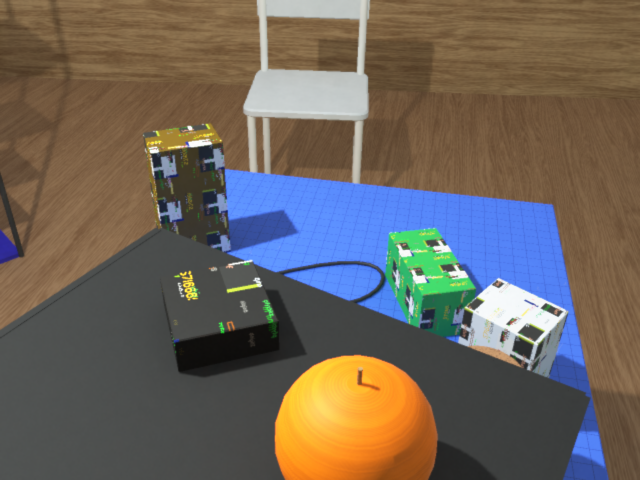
From this vantage point, how far off is the box at pixel (219, 315)? Tell me briefly. Close to 44 centimeters.
The surface at (573, 160) or the surface at (63, 56), farther from camera? Tell me briefly. The surface at (63, 56) is further away.
Assess if the surface at (295, 264) is at a larger distance from the camera than the surface at (549, 115). Return a boolean. False
Which sits further from the lens, the surface at (155, 168) or the surface at (634, 151)? Tell me briefly. The surface at (634, 151) is more distant.
Has the surface at (567, 126) got more than 600 centimeters of space between it and the camera? Return a boolean. False
Can you estimate how far the box at pixel (219, 315) is from the surface at (155, 168)? Tell me briefly. Around 43 centimeters.
How far is the surface at (63, 56) located from the surface at (573, 160)? Tell me briefly. Best guess: 278 centimeters.
